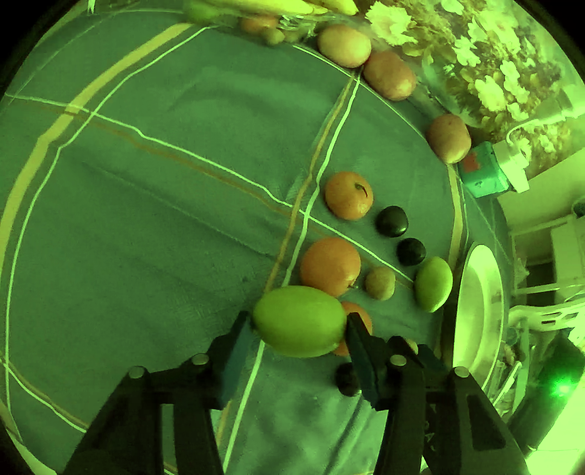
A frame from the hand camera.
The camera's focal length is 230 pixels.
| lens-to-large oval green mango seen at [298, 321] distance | 10 cm |
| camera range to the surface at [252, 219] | 14 cm |
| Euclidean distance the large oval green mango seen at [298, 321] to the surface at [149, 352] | 9 cm |
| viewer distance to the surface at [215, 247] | 12 cm |
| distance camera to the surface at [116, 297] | 9 cm |
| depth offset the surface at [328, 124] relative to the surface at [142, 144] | 7 cm |
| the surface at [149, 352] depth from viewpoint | 10 cm |
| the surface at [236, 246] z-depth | 13 cm |
